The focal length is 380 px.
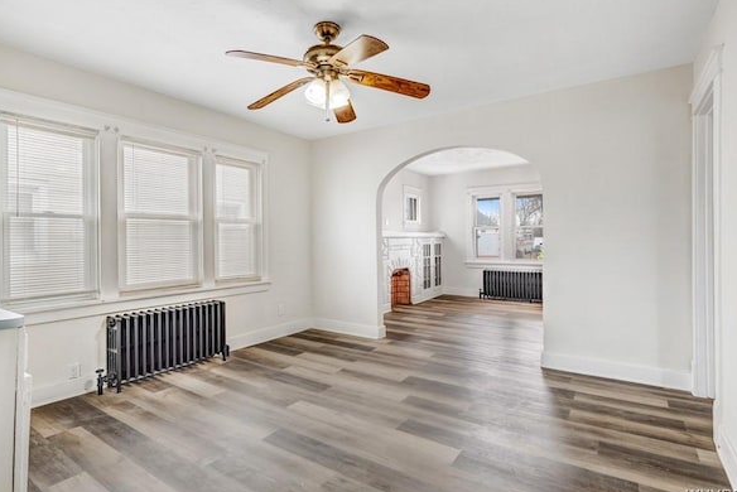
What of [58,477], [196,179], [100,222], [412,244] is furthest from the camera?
[412,244]

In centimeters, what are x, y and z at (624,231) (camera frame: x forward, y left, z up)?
(345, -226, 13)

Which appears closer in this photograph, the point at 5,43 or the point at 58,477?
the point at 58,477

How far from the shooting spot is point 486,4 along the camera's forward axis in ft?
7.56

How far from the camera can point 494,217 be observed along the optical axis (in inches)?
325

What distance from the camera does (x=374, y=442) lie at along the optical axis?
2.41 m

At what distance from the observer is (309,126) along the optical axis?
4.76m

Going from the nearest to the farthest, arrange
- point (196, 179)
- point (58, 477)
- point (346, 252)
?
1. point (58, 477)
2. point (196, 179)
3. point (346, 252)

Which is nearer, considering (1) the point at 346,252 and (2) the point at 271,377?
(2) the point at 271,377

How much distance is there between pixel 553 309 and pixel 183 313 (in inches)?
143

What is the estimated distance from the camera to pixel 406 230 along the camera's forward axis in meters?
8.08

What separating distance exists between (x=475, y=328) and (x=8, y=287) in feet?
16.4

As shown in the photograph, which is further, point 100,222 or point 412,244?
point 412,244

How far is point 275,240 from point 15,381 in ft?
11.8

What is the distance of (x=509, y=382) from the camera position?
341 cm

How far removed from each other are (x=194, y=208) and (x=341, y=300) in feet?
7.39

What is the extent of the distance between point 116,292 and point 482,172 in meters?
7.08

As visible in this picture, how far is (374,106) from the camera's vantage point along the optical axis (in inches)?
161

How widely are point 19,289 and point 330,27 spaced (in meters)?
2.96

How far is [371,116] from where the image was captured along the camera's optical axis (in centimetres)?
443

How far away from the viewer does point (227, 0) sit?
2.22 metres

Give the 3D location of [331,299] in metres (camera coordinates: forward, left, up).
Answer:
(5.35, 0.53, -0.75)

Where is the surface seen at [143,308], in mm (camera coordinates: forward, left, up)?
(3536, 2123, -588)
